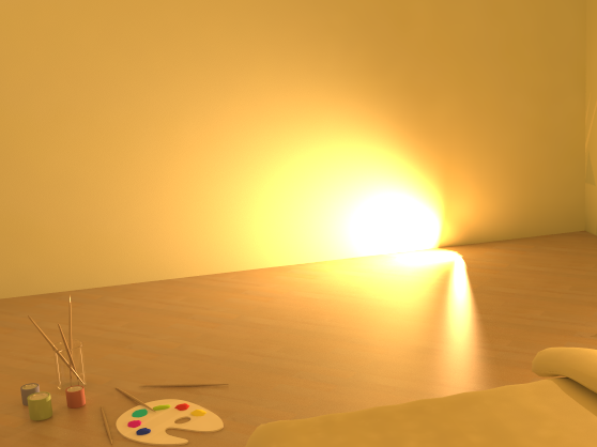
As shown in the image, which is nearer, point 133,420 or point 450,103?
point 133,420

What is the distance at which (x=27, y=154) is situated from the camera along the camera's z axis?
4556 mm

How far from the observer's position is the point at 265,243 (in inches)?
192

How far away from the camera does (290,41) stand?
185 inches

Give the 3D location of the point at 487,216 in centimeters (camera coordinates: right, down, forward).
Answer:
(103, -4, 511)

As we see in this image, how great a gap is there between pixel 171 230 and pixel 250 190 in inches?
17.2

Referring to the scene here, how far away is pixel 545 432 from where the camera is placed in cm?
189

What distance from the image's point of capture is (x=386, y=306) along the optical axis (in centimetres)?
415

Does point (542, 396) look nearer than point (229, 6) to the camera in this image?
Yes

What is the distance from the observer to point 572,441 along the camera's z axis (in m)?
1.84

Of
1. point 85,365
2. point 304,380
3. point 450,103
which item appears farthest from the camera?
point 450,103

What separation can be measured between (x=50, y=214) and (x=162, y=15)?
1084mm

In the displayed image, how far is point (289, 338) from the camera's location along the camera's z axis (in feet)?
12.6

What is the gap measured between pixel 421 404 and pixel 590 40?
349 centimetres

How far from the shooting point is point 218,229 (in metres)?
4.82

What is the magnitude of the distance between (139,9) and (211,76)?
453mm

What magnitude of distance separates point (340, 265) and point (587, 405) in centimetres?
290

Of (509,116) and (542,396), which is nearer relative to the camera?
(542,396)

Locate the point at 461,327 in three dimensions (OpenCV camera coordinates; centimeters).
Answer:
(66, 42, 381)

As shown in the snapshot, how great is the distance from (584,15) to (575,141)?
2.24 feet

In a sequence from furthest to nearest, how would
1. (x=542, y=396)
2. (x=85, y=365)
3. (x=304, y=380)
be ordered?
(x=85, y=365) > (x=304, y=380) > (x=542, y=396)

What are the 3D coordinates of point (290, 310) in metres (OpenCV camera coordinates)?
(-0.03, 0.38, 4.18)

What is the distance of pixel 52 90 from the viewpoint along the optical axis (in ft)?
14.8
